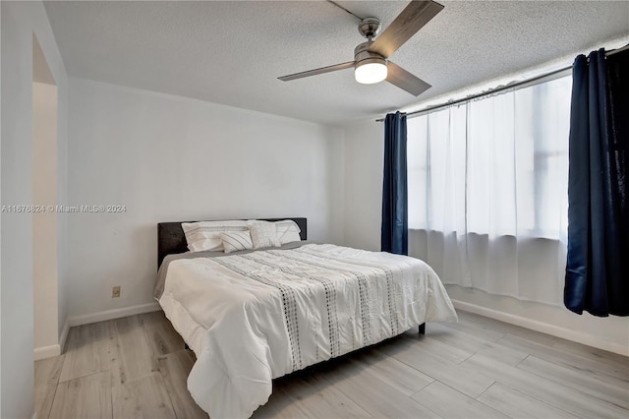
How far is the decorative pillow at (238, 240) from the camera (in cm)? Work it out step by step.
Edges: (221, 241), (252, 241)
Real span ≈ 33.4 cm
Span in pixels = 252 − 221 = 31 px
Focal length ≈ 290 px
Distance = focal length × real span ÷ span in pixels = 290 × 33.4 ÷ 31 = 312.5 cm
